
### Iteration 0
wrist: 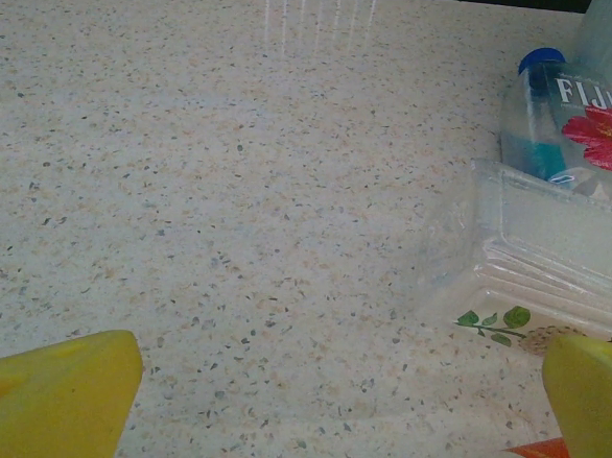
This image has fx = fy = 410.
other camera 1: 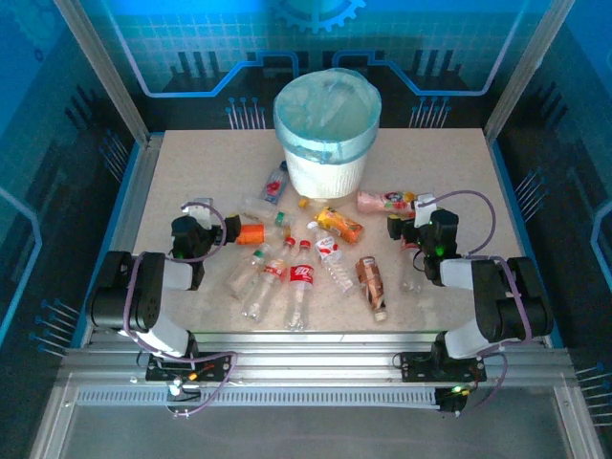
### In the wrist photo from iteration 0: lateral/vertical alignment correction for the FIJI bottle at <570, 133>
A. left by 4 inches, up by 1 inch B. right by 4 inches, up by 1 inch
B. right by 4 inches, up by 1 inch


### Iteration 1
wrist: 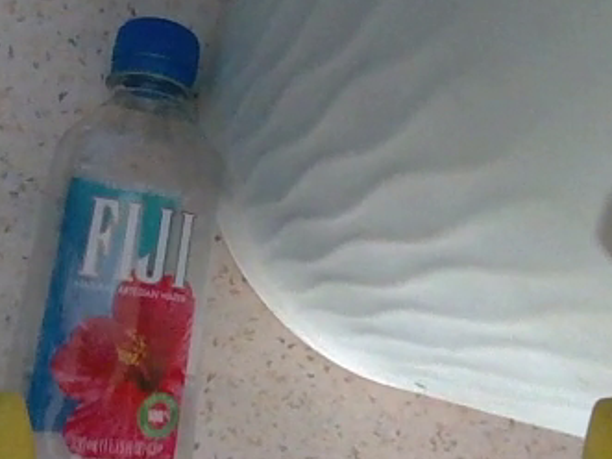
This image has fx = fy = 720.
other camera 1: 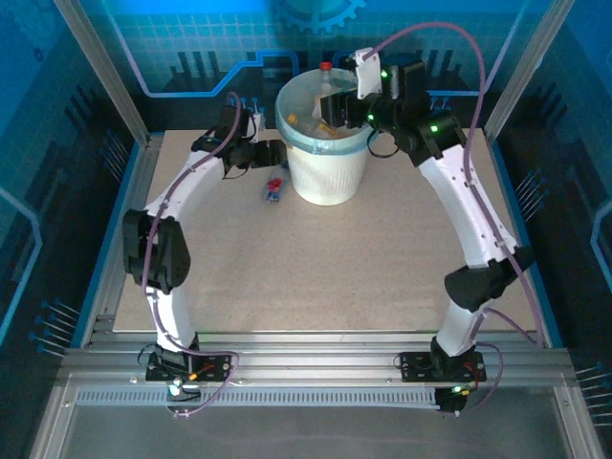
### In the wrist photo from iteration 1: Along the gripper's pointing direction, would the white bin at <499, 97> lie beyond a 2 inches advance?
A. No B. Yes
A. No

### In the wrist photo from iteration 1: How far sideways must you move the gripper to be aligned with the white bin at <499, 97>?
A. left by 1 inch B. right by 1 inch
B. right by 1 inch

